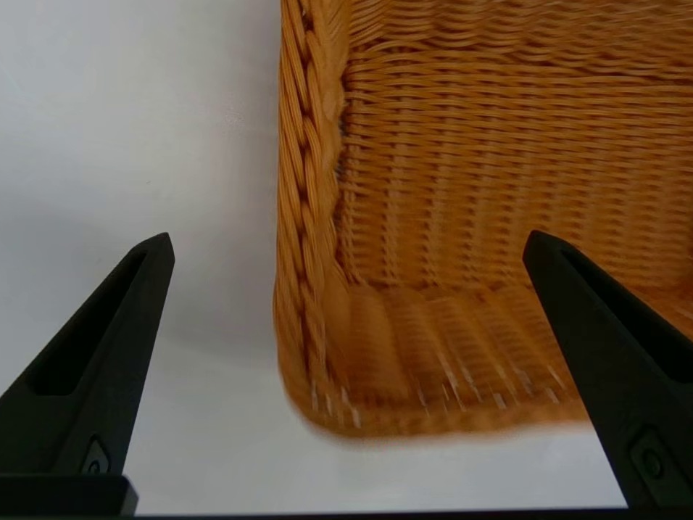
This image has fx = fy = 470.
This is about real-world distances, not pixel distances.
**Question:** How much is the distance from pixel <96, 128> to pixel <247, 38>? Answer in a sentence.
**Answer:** That's roughly 7.9 centimetres.

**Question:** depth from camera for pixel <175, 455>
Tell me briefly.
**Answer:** Depth: 23.1 centimetres.

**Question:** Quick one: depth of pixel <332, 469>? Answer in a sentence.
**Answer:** That's 25.7 centimetres.

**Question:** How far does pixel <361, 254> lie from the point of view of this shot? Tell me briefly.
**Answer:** Around 23.5 centimetres.

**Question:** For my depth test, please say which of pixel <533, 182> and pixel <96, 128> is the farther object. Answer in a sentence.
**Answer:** Pixel <533, 182>, it's more distant.

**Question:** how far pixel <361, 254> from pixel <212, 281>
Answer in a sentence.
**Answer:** They're about 7.5 centimetres apart.

